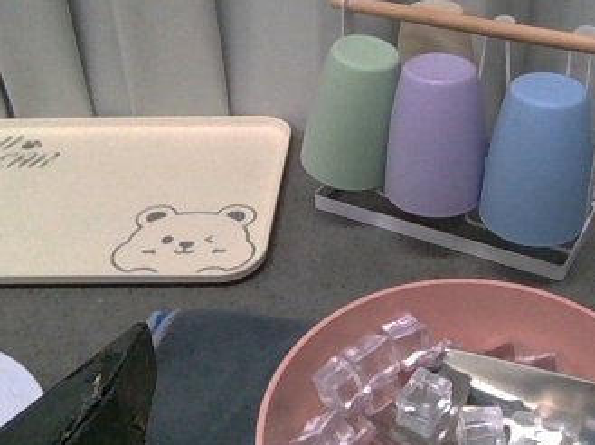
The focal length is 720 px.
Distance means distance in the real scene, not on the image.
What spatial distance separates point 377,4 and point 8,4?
367 mm

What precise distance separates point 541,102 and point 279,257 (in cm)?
25.3

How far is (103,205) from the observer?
680 millimetres

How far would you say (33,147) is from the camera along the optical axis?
0.781m

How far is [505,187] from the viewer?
494mm

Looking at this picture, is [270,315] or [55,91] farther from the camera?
[55,91]

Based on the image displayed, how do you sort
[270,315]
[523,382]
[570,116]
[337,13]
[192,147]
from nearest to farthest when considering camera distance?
[523,382], [570,116], [270,315], [337,13], [192,147]

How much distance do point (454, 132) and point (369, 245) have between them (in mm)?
145

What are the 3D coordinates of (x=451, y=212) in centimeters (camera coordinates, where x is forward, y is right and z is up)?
(53.4, 11.6, 0.8)

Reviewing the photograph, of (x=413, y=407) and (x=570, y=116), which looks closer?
(x=413, y=407)

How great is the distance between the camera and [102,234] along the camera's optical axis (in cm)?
64.2

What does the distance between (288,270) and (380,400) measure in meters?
0.225

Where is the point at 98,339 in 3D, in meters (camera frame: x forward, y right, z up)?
(0.539, -0.141, -0.083)

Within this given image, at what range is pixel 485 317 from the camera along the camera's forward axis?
1.317 feet

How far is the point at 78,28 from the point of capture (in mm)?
756

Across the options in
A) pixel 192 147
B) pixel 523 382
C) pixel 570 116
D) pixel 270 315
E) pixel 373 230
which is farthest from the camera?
pixel 192 147

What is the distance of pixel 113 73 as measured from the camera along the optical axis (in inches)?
30.64

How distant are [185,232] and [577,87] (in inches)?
13.59

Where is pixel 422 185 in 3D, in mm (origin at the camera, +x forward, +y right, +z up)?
(528, 93, 28)

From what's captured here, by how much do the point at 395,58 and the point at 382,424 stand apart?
0.919 ft

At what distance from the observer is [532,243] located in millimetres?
501

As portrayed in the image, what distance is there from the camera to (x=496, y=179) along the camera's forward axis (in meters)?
0.499

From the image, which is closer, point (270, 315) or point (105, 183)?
point (270, 315)
